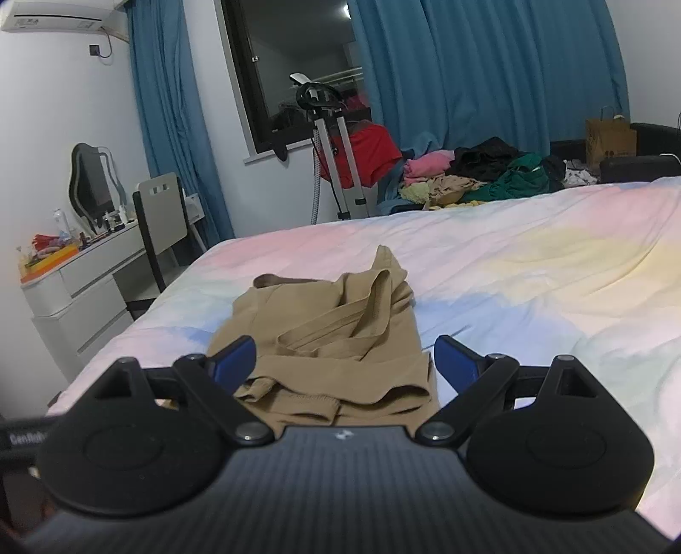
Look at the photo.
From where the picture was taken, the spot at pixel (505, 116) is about 1432 mm away.
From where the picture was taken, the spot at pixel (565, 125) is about 1365 mm away.
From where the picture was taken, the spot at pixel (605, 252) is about 353 mm away.
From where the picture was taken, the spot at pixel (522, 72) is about 1292 mm away.
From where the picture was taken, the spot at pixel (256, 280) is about 468 mm away.
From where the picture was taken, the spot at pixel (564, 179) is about 1079 mm away.
